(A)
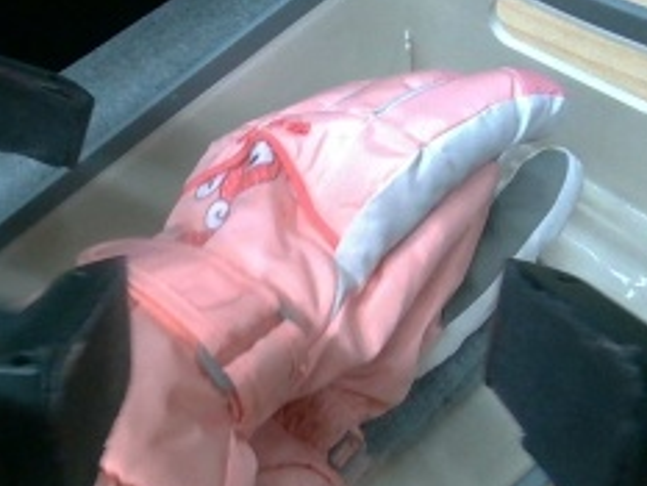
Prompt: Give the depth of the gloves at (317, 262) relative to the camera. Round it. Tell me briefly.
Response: 0.15 meters from the camera.

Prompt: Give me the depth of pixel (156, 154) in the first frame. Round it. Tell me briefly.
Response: Roughly 0.25 meters.

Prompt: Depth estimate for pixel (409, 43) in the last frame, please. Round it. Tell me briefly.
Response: Pixel (409, 43) in the last frame sits about 0.31 meters away.

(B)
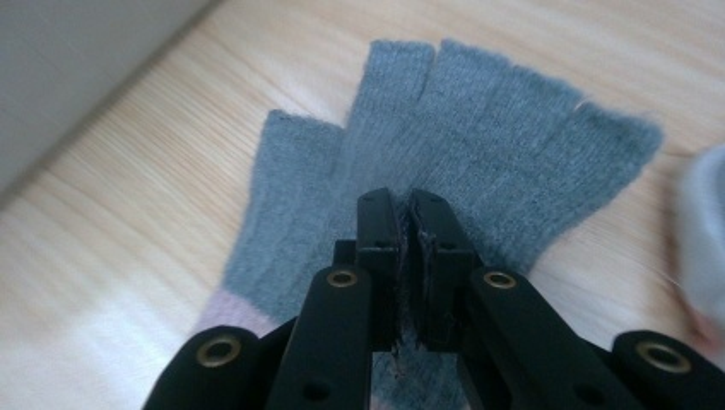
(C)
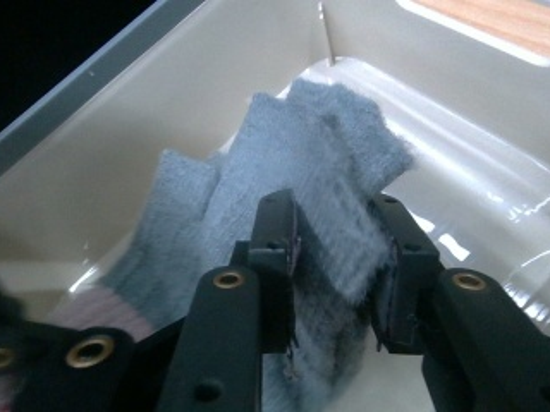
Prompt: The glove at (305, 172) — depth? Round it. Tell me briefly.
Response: Its depth is about 0.12 meters.

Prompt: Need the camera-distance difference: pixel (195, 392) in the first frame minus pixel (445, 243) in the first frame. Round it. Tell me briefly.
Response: Around -0.06 meters, I think.

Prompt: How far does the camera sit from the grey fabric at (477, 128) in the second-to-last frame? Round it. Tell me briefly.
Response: 0.13 meters from the camera.

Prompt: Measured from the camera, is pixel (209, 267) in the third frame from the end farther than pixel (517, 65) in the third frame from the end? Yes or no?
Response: no

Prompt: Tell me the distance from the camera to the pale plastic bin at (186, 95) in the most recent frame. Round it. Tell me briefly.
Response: Close to 0.19 meters.

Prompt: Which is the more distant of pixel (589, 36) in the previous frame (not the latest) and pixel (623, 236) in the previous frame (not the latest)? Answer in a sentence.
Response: The more distant is pixel (589, 36) in the previous frame (not the latest).

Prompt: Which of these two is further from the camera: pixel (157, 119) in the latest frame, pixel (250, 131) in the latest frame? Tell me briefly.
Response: Pixel (157, 119) in the latest frame.

